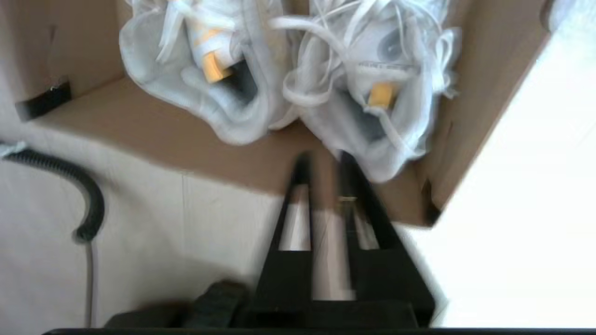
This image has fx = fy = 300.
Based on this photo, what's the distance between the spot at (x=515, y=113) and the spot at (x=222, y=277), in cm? The distance is about 45.3 cm.
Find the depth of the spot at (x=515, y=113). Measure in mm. Maybe 276 mm.
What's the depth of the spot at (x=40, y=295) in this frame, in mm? Close to 670 mm.
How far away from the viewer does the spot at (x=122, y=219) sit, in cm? 46.0 cm or so.
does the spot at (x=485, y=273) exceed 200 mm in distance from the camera yes
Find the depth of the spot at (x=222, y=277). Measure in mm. I'd estimate 489 mm.
